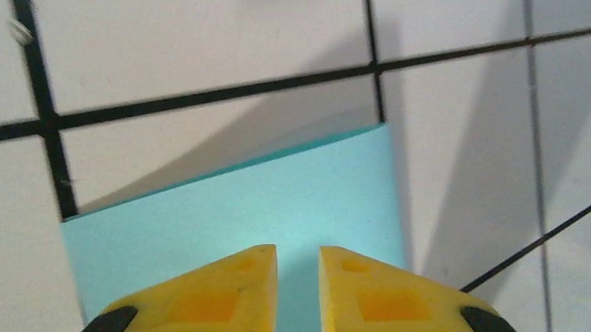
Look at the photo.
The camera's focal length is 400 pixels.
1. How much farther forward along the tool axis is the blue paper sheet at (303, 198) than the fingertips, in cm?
3.3 cm
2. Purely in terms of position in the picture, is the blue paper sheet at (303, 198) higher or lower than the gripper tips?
higher
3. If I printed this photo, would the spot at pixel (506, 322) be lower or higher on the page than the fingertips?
lower
